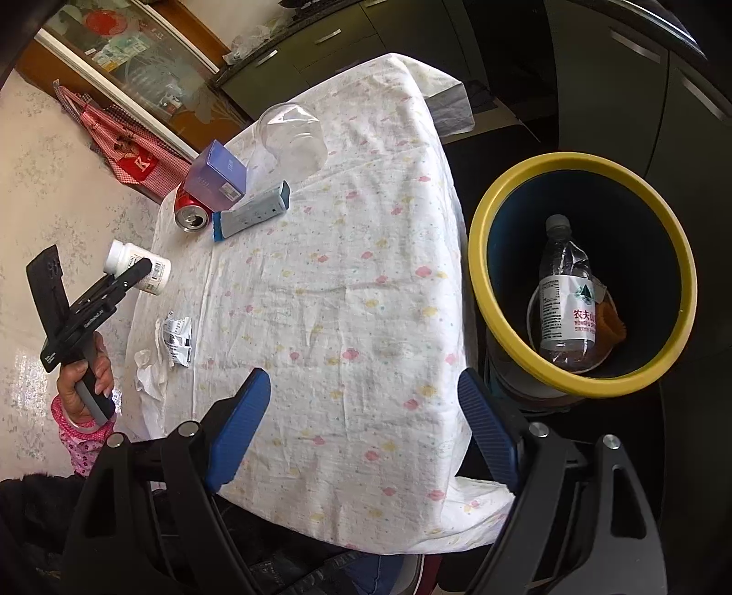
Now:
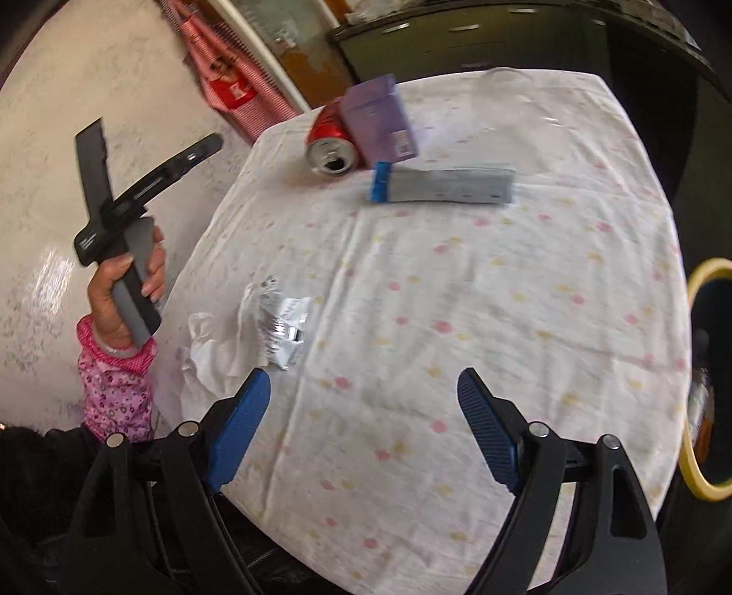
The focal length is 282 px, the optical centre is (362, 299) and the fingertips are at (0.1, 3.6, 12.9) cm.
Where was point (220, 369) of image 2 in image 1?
[155, 381]
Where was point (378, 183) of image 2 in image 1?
[215, 229]
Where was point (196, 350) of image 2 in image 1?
[141, 374]
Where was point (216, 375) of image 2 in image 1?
[155, 386]
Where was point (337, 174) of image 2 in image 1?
[201, 228]
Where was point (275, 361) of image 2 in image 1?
[178, 362]
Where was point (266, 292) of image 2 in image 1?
[165, 322]
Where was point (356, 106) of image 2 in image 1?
[191, 180]
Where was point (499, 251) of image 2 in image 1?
[277, 247]
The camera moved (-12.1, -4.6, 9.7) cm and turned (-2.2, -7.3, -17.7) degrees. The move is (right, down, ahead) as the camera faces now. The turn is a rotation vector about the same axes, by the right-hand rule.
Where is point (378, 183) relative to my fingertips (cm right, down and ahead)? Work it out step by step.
Same point in image 1: (215, 229)
Lens distortion: too large to triangulate
Estimated depth ≈ 23.4 cm
Right of the camera ≈ 1.4 cm
Down from the camera ≈ -10.3 cm
From the fingertips = (right, down, depth) - fingertips = (1.4, -10.3, 23.4) - (0.1, 3.6, 12.9) = (1.3, -13.9, 10.5) cm
Between the fingers? no
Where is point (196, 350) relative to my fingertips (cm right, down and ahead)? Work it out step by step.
Same point in image 1: (141, 374)
Lens distortion: too large to triangulate
Estimated depth ≈ 21.7 cm
Right of the camera ≈ -14.8 cm
Down from the camera ≈ 4.5 cm
From the fingertips = (right, down, depth) - fingertips = (-14.8, 4.5, 21.7) - (0.1, 3.6, 12.9) = (-14.9, 0.9, 8.8) cm
Between the fingers? no
